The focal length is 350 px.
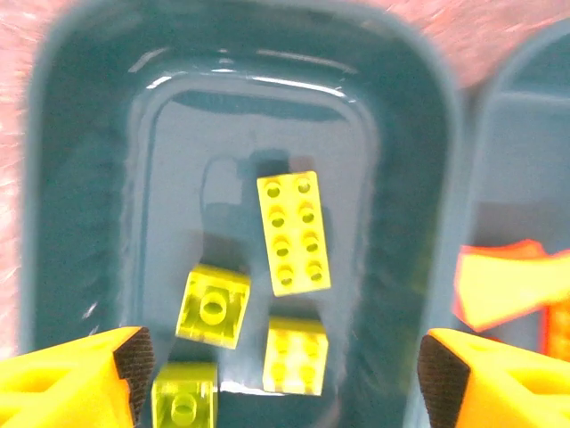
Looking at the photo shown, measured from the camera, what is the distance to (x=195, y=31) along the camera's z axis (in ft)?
0.490

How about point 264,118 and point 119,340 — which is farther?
point 264,118

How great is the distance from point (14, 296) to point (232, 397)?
13.8 centimetres

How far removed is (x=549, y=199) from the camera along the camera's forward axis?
0.658 ft

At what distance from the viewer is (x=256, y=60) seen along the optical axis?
0.172 m

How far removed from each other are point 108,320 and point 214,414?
0.078 meters

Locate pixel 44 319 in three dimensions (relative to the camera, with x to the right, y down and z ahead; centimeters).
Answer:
(-9.6, 4.2, 14.1)

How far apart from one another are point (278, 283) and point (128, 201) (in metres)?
0.092

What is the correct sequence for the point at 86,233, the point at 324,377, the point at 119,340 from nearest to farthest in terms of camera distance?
1. the point at 119,340
2. the point at 86,233
3. the point at 324,377

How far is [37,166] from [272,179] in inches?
4.04

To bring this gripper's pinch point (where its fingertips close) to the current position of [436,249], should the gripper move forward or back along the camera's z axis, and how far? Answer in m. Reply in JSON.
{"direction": "forward", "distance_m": 0.043}

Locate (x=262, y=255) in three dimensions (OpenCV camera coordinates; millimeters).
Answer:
(-10, 23, 198)

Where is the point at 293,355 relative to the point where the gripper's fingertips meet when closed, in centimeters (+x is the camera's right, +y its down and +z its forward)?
(0.6, 4.0, 9.4)

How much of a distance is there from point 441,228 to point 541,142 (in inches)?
4.49

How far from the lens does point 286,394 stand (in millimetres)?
209

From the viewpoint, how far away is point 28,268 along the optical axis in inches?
5.26

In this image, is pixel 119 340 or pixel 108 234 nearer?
pixel 119 340

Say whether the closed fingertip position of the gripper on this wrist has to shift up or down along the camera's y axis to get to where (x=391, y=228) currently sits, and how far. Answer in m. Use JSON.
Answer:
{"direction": "up", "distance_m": 0.028}

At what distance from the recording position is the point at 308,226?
18.5cm

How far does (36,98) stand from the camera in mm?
130

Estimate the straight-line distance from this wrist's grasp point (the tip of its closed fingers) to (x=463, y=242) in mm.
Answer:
85

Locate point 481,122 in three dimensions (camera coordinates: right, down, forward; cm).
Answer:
(7.5, -3.5, 13.0)

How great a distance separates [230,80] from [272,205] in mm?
69

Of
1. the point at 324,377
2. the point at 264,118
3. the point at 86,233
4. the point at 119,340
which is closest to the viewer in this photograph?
the point at 119,340

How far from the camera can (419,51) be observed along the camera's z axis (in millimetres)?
125

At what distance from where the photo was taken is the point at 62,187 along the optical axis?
0.152 metres

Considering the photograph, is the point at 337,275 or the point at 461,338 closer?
the point at 461,338
